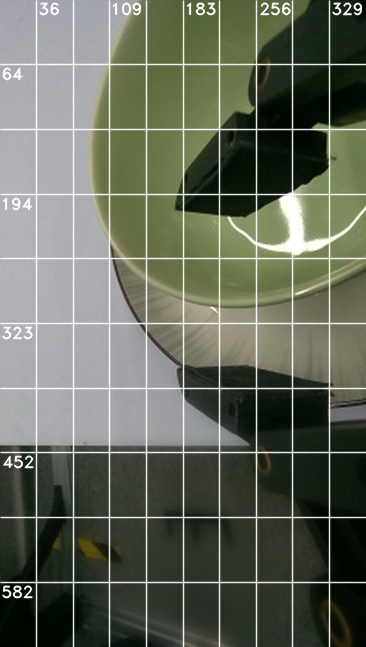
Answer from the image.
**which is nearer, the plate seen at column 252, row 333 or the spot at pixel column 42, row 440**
plate seen at column 252, row 333

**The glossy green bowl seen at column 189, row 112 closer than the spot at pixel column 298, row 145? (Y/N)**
N.

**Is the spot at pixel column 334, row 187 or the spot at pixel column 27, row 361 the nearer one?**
spot at pixel column 334, row 187

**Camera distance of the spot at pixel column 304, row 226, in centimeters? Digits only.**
14.6

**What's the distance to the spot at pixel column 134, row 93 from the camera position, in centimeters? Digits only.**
12.7

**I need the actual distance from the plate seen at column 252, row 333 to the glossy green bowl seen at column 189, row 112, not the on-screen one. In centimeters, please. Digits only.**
10.0

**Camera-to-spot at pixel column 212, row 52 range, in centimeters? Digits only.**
13.0

